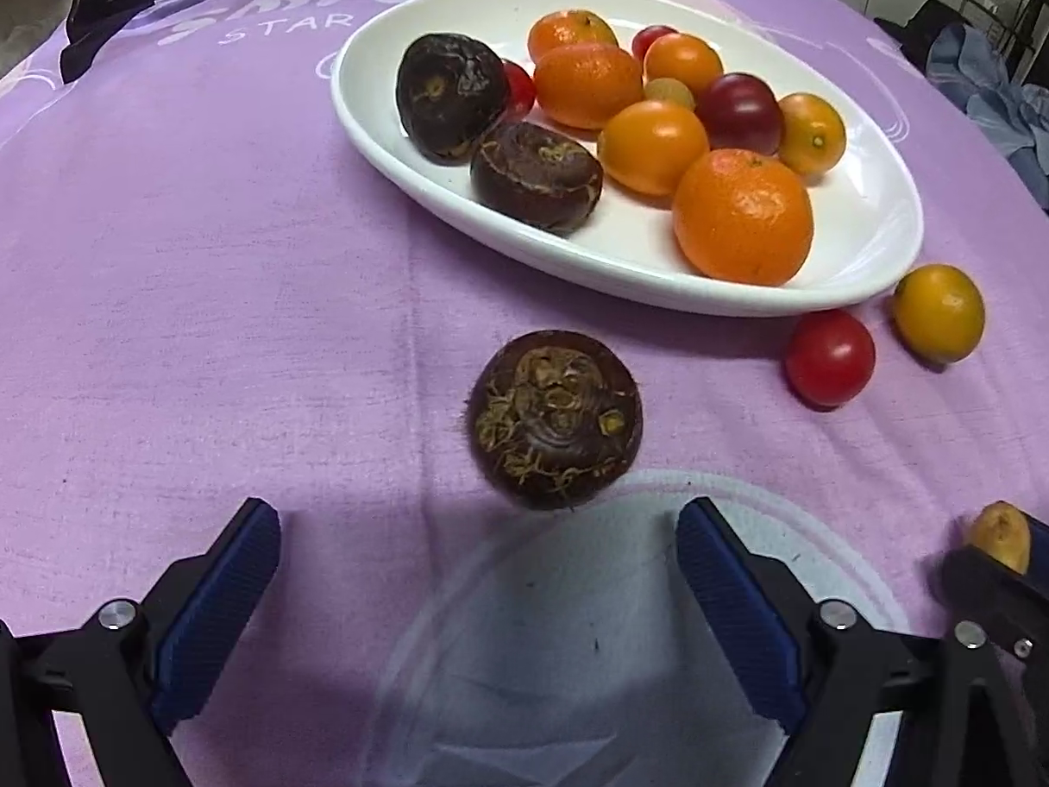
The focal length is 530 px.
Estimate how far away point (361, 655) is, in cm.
10.5
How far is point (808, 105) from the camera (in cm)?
17.3
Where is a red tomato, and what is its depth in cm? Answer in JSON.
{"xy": [832, 353], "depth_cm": 12.9}
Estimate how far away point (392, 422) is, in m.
0.136
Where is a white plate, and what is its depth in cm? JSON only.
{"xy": [865, 201], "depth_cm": 18.1}
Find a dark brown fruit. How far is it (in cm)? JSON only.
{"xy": [554, 412], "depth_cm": 11.7}
